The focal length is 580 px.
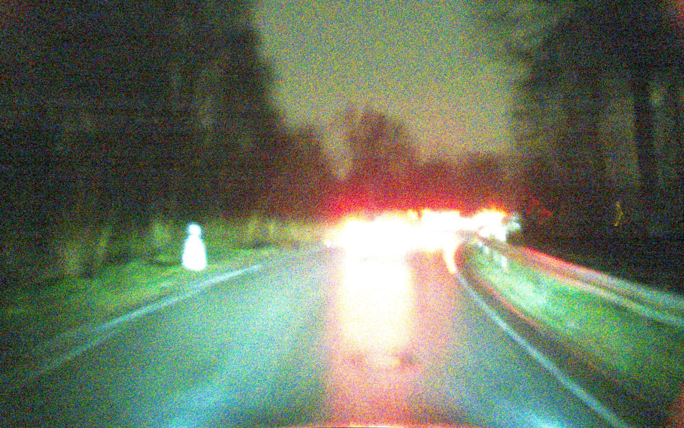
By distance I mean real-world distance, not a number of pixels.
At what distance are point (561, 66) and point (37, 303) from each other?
11.8 metres

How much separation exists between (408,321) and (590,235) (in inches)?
595

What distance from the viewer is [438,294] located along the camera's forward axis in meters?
10.6

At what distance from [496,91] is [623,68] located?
3198mm

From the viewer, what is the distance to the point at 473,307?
9.12 metres

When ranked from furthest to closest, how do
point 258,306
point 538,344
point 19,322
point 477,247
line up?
point 477,247, point 258,306, point 19,322, point 538,344

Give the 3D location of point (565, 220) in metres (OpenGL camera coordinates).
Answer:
(8.66, -0.37, -22.89)

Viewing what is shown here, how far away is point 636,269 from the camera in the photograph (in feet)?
48.0

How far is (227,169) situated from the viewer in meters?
27.2

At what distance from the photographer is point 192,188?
27.2 metres

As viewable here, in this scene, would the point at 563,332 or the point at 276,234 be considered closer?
the point at 563,332

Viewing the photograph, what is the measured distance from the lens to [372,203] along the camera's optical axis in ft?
53.9

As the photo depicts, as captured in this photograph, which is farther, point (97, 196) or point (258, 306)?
point (97, 196)

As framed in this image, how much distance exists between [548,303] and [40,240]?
36.5ft

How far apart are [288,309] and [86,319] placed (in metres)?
2.82

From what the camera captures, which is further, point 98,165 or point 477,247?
point 477,247

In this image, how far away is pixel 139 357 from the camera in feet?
19.2

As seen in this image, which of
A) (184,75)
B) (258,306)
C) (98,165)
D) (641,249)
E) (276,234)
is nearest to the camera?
(258,306)

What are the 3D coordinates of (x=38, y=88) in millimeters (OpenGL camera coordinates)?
(-9168, 3451, -17050)

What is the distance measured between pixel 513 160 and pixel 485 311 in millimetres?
30717

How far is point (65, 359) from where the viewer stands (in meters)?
5.74

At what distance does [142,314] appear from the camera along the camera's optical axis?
8.15m

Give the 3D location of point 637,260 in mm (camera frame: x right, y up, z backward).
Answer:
(8014, -1314, -15921)
